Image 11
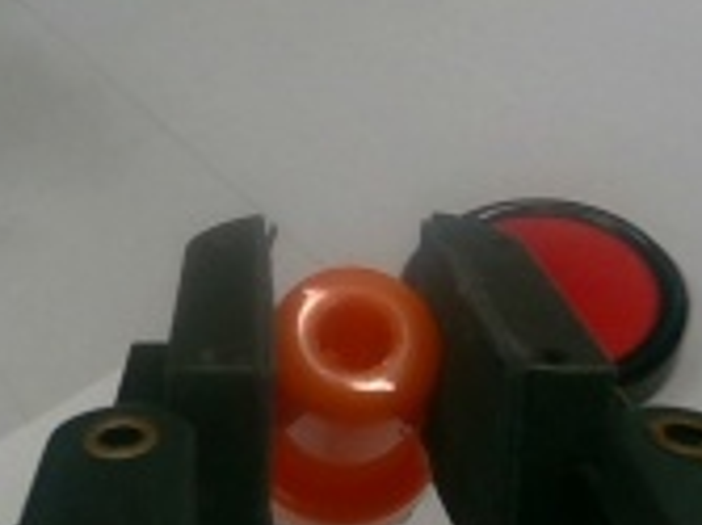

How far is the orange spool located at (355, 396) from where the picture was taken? 9.2 centimetres or so.
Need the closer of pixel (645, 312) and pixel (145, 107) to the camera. The nearer one is pixel (645, 312).
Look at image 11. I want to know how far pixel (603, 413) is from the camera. 7.8 centimetres, roughly.
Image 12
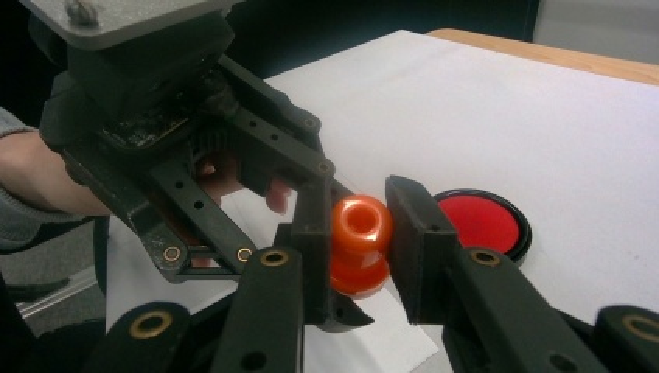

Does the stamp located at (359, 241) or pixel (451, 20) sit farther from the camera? Pixel (451, 20), by depth.
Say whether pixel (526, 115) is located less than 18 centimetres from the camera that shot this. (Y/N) N.
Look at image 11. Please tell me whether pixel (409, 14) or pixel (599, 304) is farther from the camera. Pixel (409, 14).
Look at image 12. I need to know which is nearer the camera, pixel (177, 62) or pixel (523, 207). Pixel (177, 62), I think.
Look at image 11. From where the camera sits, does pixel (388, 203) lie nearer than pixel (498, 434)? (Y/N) N.
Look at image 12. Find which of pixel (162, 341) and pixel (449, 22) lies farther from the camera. Looks like pixel (449, 22).
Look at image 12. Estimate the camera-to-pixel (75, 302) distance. Approximately 108.3 centimetres.
